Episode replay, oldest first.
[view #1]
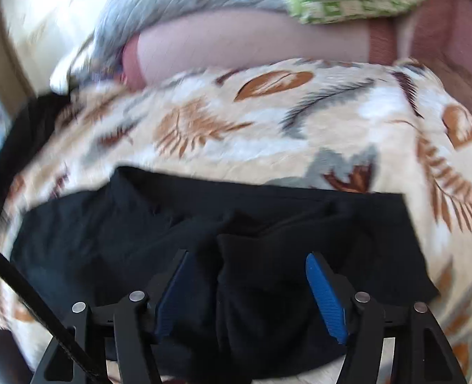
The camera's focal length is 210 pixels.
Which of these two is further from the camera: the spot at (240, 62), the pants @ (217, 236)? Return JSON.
{"estimate": "spot at (240, 62)"}
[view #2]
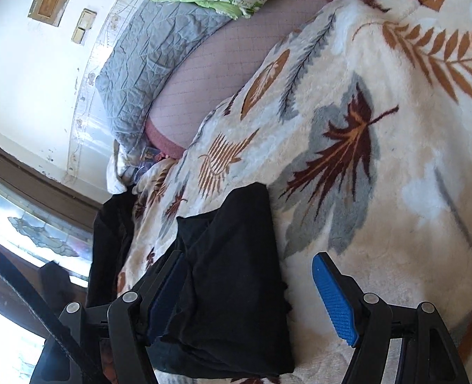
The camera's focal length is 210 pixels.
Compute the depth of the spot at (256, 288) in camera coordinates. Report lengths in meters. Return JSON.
{"estimate_m": 0.145}
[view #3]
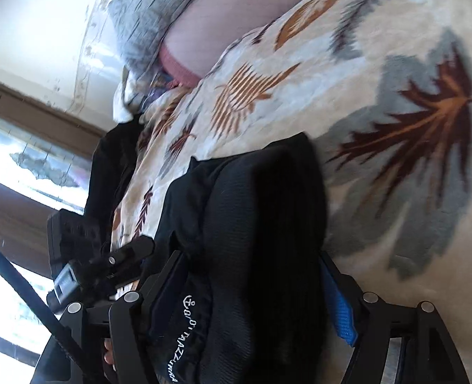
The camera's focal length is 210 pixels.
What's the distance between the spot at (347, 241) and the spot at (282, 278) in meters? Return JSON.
{"estimate_m": 0.040}
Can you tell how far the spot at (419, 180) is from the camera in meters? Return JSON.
{"estimate_m": 0.076}
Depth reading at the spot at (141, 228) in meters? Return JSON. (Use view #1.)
{"estimate_m": 0.200}
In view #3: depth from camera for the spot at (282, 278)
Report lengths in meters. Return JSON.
{"estimate_m": 0.094}
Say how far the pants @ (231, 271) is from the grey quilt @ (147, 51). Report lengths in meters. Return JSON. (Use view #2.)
{"estimate_m": 0.594}
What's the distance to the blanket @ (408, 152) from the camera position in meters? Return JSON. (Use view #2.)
{"estimate_m": 0.098}
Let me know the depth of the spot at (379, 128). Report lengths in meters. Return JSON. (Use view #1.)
{"estimate_m": 0.206}
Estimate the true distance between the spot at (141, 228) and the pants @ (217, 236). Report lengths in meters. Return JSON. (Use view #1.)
{"estimate_m": 0.098}
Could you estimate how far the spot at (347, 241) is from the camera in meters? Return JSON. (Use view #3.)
{"estimate_m": 0.100}
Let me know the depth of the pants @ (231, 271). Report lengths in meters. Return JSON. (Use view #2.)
{"estimate_m": 0.172}
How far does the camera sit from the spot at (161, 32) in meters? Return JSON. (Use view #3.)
{"estimate_m": 0.458}
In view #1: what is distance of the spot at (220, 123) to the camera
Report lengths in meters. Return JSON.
{"estimate_m": 0.294}
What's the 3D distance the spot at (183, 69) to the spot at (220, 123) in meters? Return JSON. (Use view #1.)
{"estimate_m": 0.329}
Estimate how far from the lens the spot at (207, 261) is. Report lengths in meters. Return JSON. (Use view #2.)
{"estimate_m": 0.199}
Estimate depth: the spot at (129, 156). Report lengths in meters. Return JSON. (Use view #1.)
{"estimate_m": 0.300}
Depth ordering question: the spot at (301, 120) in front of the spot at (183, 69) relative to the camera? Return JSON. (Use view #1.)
{"estimate": true}
